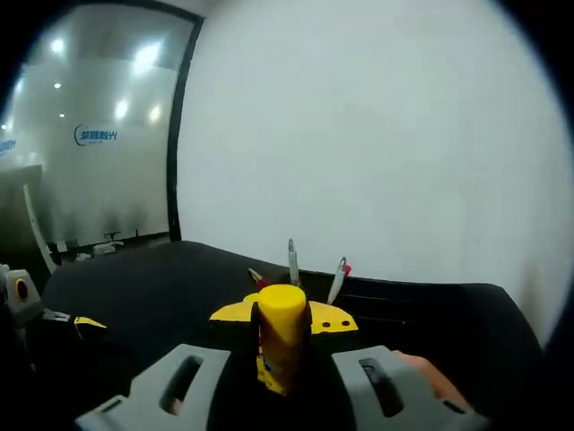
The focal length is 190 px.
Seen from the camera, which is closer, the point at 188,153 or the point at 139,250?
the point at 139,250

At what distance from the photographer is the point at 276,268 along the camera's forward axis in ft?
1.644

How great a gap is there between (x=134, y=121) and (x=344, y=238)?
102.1cm

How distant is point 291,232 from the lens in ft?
1.669

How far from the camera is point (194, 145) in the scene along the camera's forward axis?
72.5 centimetres

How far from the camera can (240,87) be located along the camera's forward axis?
552 mm

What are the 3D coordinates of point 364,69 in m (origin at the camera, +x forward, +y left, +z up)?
(0.340, -0.197, 0.363)

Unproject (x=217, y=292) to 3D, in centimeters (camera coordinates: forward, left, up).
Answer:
(36.3, 14.6, -16.4)

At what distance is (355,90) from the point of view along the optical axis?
0.365 metres

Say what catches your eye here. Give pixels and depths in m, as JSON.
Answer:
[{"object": "holder", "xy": [334, 317], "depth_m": 0.087}, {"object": "pens", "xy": [292, 262], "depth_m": 0.232}]

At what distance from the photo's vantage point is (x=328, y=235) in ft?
1.483

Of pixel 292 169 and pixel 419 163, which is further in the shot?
pixel 292 169

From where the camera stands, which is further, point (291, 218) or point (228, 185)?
point (228, 185)

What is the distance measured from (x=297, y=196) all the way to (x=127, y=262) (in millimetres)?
618

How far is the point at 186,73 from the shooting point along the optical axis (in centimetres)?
75.6

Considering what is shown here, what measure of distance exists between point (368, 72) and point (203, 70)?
0.796 meters

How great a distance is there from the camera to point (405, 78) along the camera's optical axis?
291mm

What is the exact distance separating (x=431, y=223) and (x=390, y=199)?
11.0 centimetres
